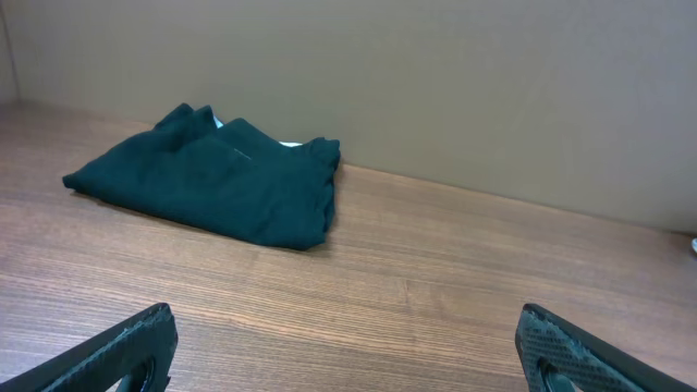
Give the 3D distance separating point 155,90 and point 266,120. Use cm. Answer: 18.6 centimeters
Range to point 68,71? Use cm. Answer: 56.6 centimeters
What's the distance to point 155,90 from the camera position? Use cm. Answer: 57.9 centimeters
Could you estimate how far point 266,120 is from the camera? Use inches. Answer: 23.6 inches
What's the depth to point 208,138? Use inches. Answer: 19.9 inches
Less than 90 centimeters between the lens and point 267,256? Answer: yes
